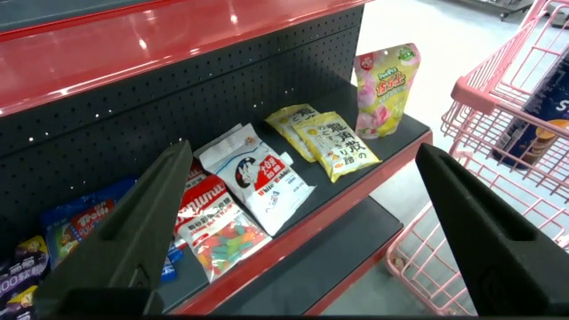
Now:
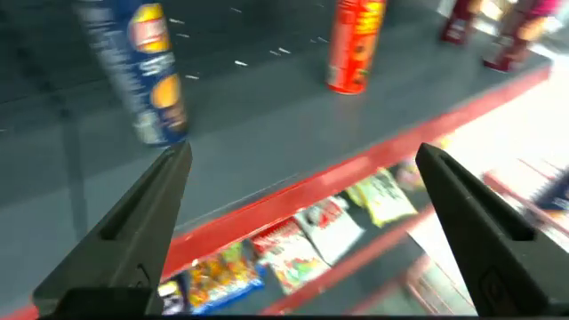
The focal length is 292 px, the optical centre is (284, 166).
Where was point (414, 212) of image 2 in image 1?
[376, 160]
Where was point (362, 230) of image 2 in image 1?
[310, 187]
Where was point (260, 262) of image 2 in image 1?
[173, 243]
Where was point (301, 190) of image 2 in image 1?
[115, 33]
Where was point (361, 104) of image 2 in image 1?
out of view
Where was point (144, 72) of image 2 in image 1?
out of view
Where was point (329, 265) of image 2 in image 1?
[271, 236]
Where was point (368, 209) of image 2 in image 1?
[321, 162]
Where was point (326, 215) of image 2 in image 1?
[263, 173]
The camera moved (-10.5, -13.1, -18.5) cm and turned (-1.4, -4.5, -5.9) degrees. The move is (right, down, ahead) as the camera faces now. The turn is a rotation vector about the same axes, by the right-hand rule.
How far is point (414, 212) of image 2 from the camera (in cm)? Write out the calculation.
Match in image 1: (376, 160)
Lens distortion: small
Without the rotation = (376, 160) rotated by (1.4, 4.5, 5.9) degrees = (402, 164)
Disparity in y = 164 - 212 = -48 px
Pixels from centre = 164 - 166 = -2 px
Depth = (focal length * move down - pixels from centre * move ahead) / disparity = (292 * (-13.1) - (-2) * (-18.5)) / (-48) = (-3825.2 - 37) / (-48) = -3862.2 / (-48) = 80.5 cm
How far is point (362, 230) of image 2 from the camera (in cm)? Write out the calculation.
Match in image 1: (310, 187)
Lens distortion: small
Without the rotation = (310, 187) rotated by (1.4, 4.5, 5.9) degrees = (331, 184)
Disparity in y = 184 - 230 = -46 px
Pixels from centre = 184 - 166 = 18 px
Depth = (focal length * move down - pixels from centre * move ahead) / disparity = (292 * (-13.1) - 18 * (-18.5)) / (-46) = (-3825.2 - (-333)) / (-46) = -3492.2 / (-46) = 75.9 cm
